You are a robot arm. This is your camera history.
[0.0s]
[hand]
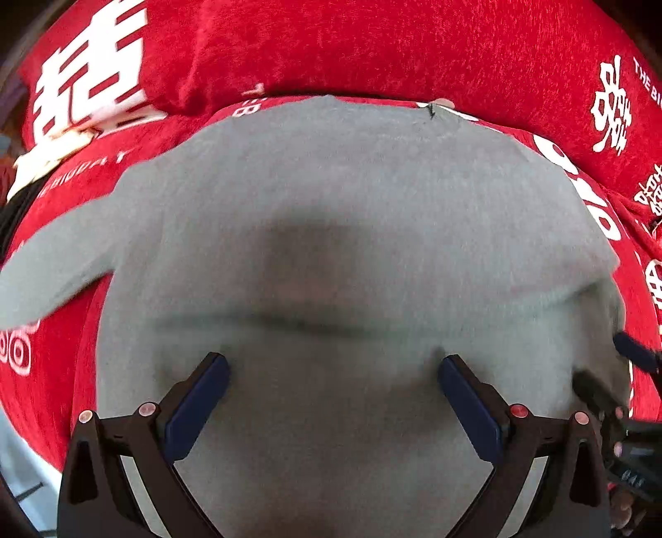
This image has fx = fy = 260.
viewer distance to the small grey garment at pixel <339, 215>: 0.133 meters
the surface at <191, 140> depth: 0.182 meters
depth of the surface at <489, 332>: 0.110 meters
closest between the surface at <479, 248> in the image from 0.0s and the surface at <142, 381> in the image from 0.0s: the surface at <142, 381> in the image from 0.0s
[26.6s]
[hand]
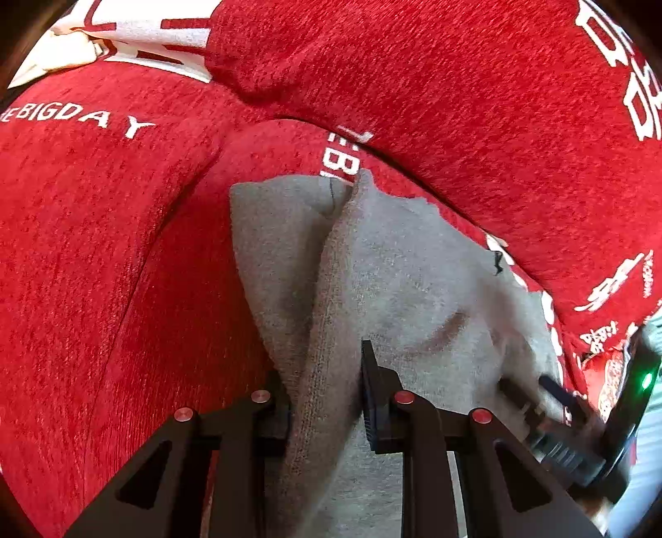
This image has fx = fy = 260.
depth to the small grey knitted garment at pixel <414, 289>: 0.165 meters
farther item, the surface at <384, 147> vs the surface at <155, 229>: the surface at <384, 147>
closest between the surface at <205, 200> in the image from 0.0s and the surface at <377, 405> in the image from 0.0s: the surface at <377, 405> in the image from 0.0s
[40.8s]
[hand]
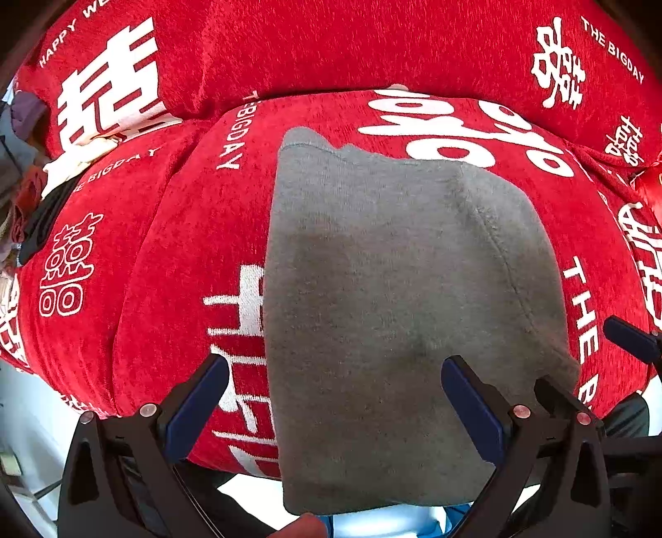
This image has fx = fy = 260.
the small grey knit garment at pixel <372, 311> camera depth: 0.135 meters
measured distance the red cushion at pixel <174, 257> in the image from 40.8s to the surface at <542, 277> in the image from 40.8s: 0.310 meters
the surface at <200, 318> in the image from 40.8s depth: 0.184 meters
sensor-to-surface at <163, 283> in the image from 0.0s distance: 0.114 meters
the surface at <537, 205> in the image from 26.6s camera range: 0.212 meters
